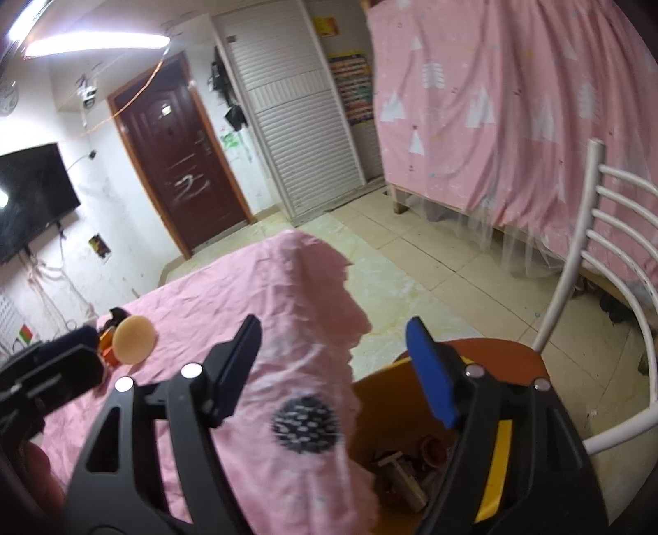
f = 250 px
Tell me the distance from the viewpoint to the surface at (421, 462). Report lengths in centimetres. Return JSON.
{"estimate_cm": 29.2}
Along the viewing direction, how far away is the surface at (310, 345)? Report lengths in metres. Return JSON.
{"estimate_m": 0.216}
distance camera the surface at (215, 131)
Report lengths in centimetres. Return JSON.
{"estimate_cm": 202.1}
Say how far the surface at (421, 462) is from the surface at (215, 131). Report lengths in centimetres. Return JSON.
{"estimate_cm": 265.3}
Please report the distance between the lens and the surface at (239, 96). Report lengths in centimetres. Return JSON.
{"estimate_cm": 150.0}
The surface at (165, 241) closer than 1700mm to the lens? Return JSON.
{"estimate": false}
